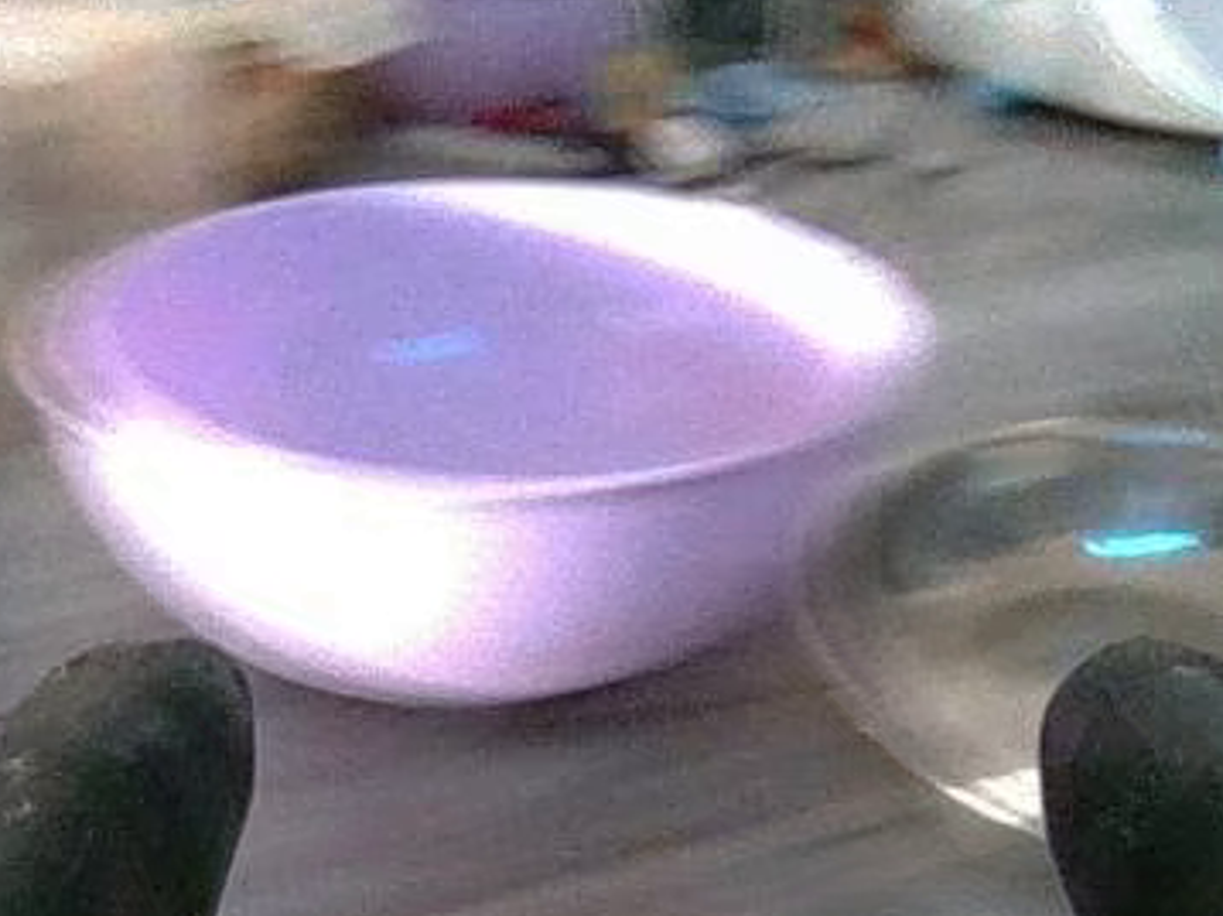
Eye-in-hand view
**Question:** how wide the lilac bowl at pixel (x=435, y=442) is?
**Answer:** About 13 cm.

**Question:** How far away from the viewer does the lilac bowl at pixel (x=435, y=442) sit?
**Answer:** About 29 cm.

